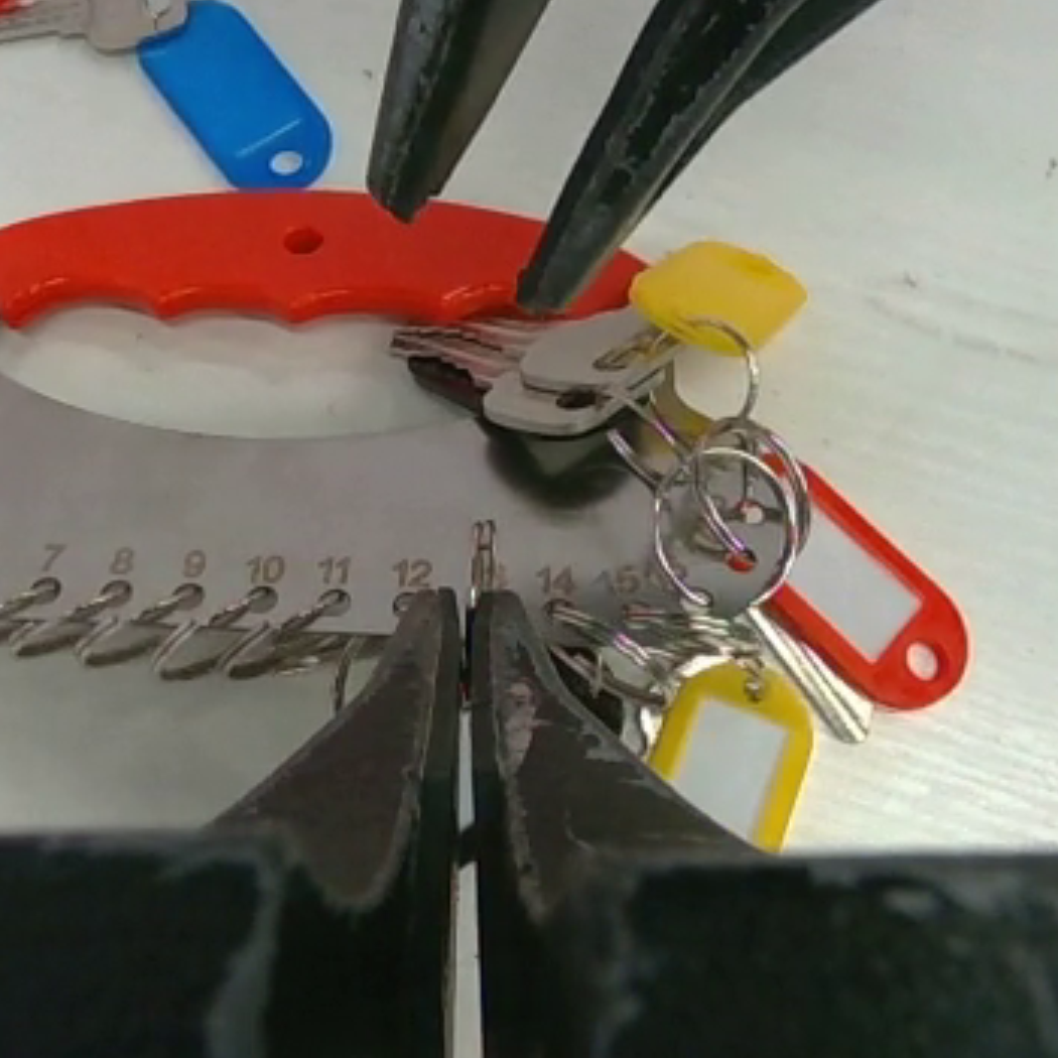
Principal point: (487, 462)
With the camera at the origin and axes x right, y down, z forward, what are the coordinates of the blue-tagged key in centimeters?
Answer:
(-5.1, -7.4, 22.1)
